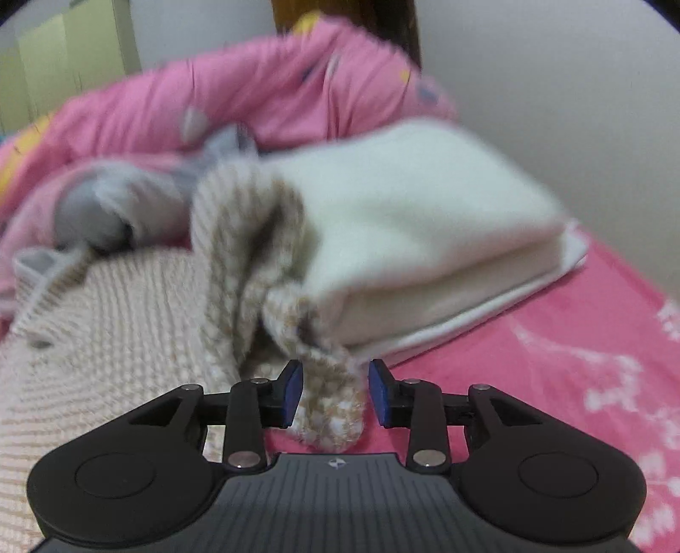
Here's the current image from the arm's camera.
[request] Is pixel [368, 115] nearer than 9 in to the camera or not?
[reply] No.
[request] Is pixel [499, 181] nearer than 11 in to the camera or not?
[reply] Yes.
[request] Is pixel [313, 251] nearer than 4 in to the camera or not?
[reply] No.
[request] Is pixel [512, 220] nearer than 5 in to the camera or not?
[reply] No.
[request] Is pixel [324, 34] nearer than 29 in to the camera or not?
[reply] Yes.
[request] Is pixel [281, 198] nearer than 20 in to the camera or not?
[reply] Yes.
